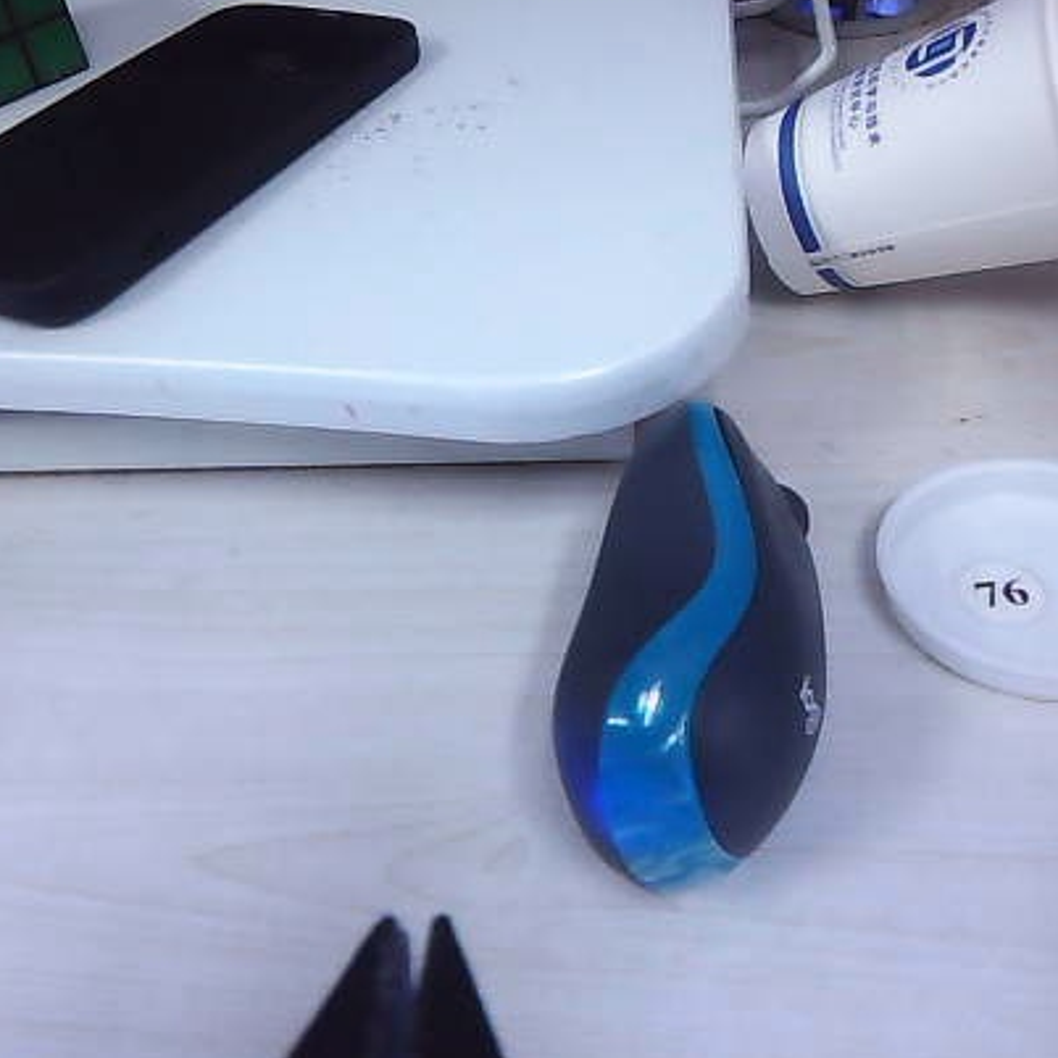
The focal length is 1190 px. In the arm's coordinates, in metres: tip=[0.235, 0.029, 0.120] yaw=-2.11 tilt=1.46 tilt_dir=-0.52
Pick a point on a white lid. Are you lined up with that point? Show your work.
White lid: at (1046, 580)
Spot straight below the gripper: below the picture
Offset right in the picture ≈ 0.107 m
Offset up in the picture ≈ 0.144 m
Picture right, in the arm's axes = (cos(yaw), sin(yaw)) = (cos(-2.11), sin(-2.11)) = (-0.513, -0.858)
Picture up, in the arm's axes = (-sin(yaw), cos(yaw)) = (0.858, -0.513)
Move = offset right · picture right + offset up · picture up = 0.107 · (-0.513, -0.858) + 0.144 · (0.858, -0.513) = (0.069, -0.166) m
New position = tip + move = (0.235, 0.029) + (0.069, -0.166) = (0.304, -0.137) m
Distance to move = √(0.069² + (-0.166)²) = 0.180 m
Lined up (within 0.02 m)? 0.180 ≥ 0.02, so no
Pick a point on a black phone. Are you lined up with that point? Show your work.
Black phone: at (138, 156)
Spot straight below the gripper: below the picture
Offset right in the picture ≈ -0.110 m
Offset up in the picture ≈ 0.252 m
Picture right, in the arm's axes = (cos(yaw), sin(yaw)) = (cos(-2.11), sin(-2.11)) = (-0.513, -0.858)
Picture up, in the arm's axes = (-sin(yaw), cos(yaw)) = (0.858, -0.513)
Move = offset right · picture right + offset up · picture up = -0.110 · (-0.513, -0.858) + 0.252 · (0.858, -0.513) = (0.273, -0.035) m
New position = tip + move = (0.235, 0.029) + (0.273, -0.035) = (0.508, -0.006) m
Distance to move = √(0.273² + (-0.035)²) = 0.275 m
Lined up (within 0.02 m)? 0.275 ≥ 0.02, so no
